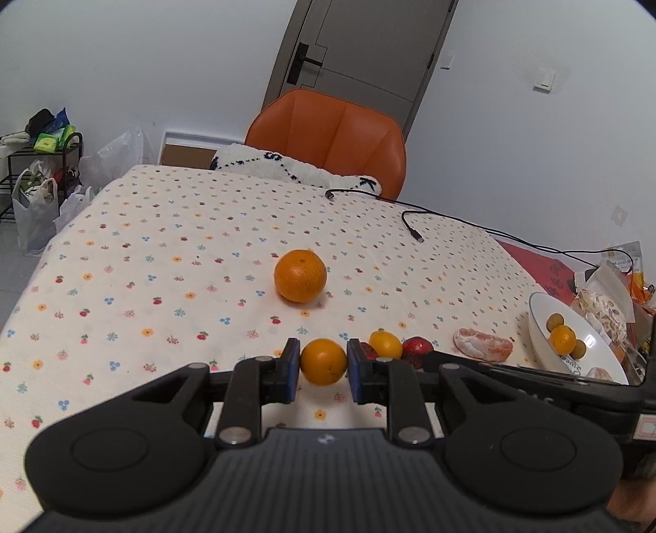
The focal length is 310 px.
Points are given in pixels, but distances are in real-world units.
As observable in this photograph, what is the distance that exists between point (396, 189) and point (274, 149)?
37.7cm

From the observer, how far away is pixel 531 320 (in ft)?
0.926

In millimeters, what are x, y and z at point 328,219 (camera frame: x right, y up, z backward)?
(3, 74, -408)

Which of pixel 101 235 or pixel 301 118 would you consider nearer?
pixel 101 235

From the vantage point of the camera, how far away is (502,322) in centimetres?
32.9

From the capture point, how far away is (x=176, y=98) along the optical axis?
4.121ft

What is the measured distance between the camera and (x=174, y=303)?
20.2 centimetres

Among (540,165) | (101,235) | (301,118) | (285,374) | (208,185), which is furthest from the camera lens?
(540,165)

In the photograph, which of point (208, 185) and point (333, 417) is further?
point (208, 185)

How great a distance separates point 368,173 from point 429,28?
1340 millimetres

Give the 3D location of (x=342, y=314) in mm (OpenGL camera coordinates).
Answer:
(13, -34, -253)

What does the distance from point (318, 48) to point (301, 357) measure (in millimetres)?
1677

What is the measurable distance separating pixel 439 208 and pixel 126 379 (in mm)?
1528

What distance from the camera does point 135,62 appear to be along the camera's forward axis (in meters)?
1.049

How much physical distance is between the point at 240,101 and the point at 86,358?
1.599 meters

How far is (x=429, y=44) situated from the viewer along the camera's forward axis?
137.8cm

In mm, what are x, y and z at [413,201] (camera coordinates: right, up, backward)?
(493, 405, -1640)

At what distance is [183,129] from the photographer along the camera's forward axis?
137.0 cm

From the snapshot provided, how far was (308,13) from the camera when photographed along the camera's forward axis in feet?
3.765

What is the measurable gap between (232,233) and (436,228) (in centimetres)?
37.7

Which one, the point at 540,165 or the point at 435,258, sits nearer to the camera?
the point at 435,258

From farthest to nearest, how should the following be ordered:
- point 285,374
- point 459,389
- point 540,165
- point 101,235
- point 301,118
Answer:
1. point 540,165
2. point 301,118
3. point 101,235
4. point 285,374
5. point 459,389

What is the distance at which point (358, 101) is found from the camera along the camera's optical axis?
1.535m
